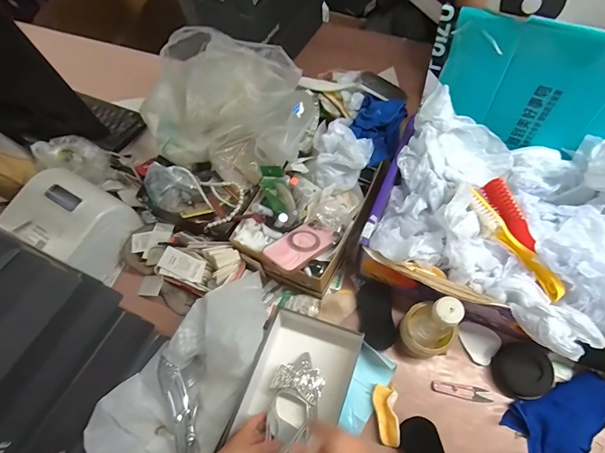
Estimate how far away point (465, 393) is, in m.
0.59
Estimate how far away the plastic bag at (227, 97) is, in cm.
64.1
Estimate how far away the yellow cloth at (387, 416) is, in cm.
57.4
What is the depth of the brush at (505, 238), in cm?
52.1
